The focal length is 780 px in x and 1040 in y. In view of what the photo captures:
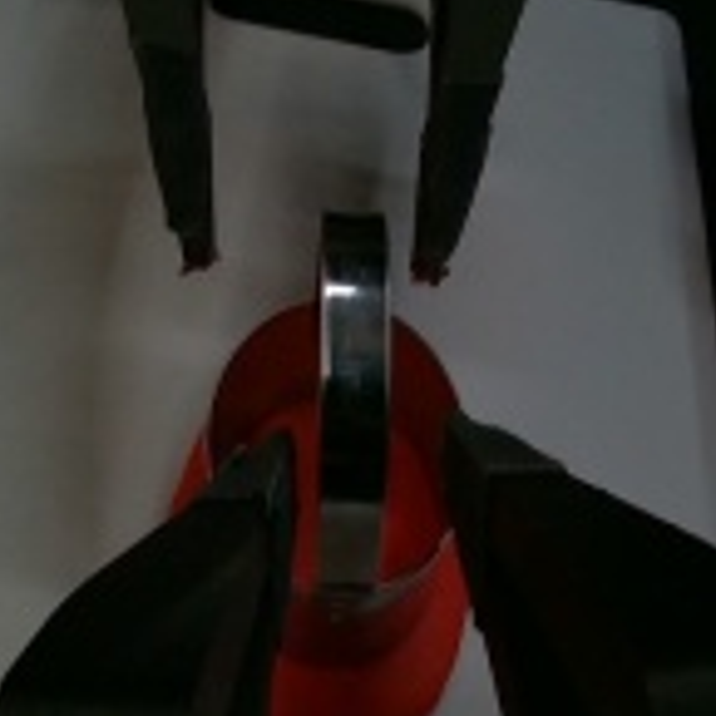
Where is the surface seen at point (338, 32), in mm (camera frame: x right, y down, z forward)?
(-7, -89, 281)

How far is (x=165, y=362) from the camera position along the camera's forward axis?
210 millimetres

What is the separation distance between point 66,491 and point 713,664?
6.24 inches

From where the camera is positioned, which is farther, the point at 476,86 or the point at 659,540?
the point at 476,86

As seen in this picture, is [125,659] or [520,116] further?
[520,116]

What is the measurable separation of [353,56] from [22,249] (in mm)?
124

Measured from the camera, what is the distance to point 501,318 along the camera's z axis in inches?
8.99

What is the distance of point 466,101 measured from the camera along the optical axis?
156 mm

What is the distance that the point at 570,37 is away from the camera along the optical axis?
0.293m

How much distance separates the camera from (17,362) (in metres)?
0.206

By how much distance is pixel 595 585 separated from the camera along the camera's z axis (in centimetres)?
8.6

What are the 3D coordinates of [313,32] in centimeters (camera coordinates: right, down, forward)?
(-1.6, -8.8, 28.0)

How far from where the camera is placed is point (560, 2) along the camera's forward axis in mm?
302

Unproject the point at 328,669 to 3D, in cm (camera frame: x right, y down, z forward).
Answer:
(-0.7, 5.2, 17.2)

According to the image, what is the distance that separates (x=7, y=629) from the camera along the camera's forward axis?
0.173 m

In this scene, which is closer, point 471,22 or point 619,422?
point 471,22

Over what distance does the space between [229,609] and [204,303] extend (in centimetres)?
14.2

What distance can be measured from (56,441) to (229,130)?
9.9 centimetres

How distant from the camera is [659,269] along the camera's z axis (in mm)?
244

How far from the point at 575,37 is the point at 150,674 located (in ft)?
0.875

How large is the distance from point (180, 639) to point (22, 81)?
22.2 centimetres

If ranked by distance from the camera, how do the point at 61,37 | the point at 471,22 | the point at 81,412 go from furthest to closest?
the point at 61,37
the point at 81,412
the point at 471,22

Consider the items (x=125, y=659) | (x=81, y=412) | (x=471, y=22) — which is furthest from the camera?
(x=81, y=412)
